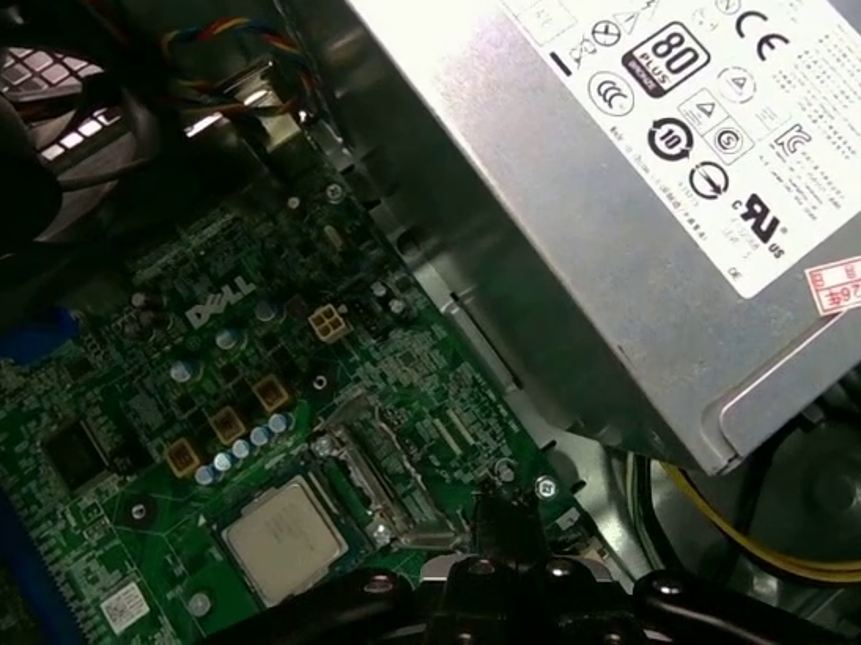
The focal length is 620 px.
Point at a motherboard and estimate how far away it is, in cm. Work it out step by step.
Position in the image: (262, 420)
Endpoints: (56, 582), (457, 336)
Apparent size = √((457 - 56)² + (582 - 336)²) = 470 px
Real size ≈ 16.0 cm
Distance = focal length × real size / apparent size = 620 × 16.0 / 470 = 21.1 cm
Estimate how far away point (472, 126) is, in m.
0.09
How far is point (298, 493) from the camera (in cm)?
21.0
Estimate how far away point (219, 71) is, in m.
0.19
